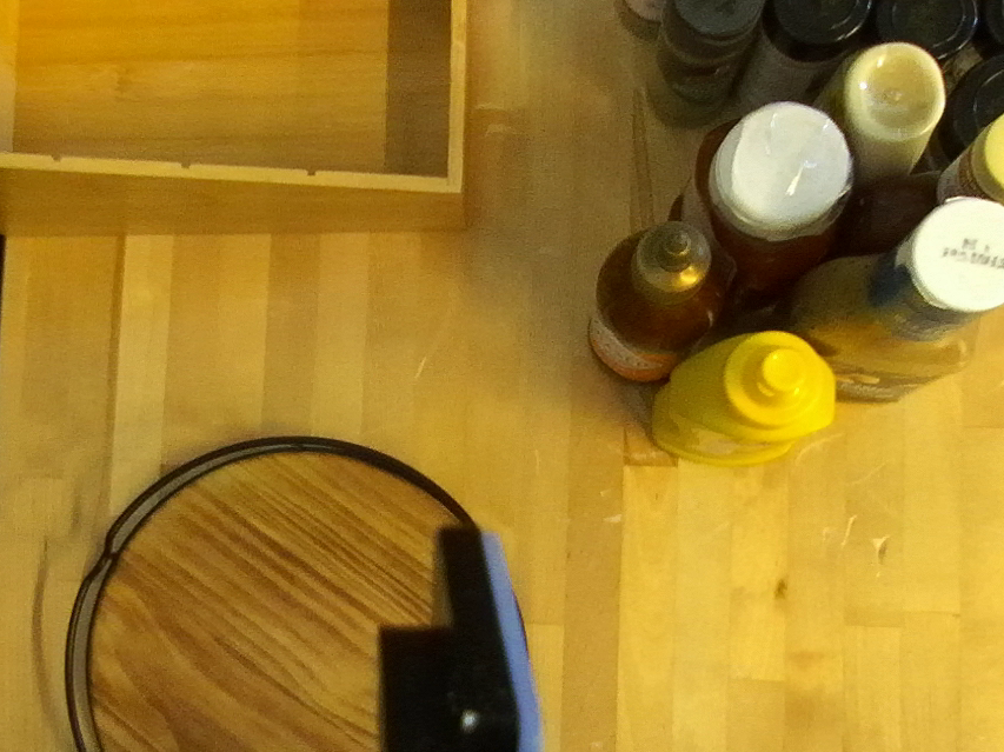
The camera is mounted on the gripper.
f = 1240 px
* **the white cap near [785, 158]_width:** 53 millimetres.
